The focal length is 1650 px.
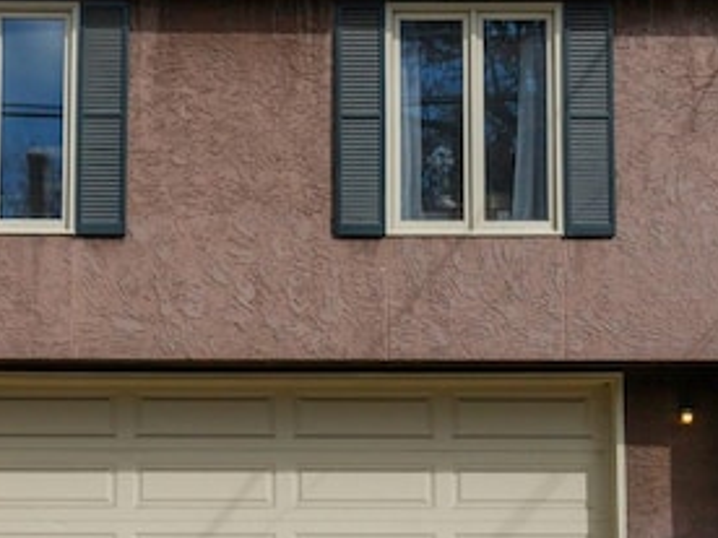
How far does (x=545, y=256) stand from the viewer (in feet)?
37.1

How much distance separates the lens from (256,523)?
1176 cm

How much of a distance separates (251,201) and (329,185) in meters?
0.55

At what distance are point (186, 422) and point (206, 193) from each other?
1725mm

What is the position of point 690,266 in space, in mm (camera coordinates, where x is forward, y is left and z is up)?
(11383, -2253, 22)

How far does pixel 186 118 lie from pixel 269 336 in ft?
5.25

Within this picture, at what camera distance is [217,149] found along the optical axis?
11.3m

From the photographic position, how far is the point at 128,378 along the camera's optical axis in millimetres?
11704

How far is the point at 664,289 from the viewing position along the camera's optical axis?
11.4 metres

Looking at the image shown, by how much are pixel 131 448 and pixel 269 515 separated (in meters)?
1.09

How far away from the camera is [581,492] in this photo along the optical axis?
1193cm

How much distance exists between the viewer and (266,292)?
11.2m

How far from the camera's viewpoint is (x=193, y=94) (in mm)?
11271

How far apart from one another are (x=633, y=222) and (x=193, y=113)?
122 inches

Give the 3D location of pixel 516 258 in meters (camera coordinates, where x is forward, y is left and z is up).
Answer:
(11.31, -1.07, 0.07)

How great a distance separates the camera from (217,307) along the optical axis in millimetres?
11149

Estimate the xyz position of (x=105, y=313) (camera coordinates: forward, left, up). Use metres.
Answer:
(11.09, 1.71, -0.30)

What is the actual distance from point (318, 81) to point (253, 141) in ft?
2.02
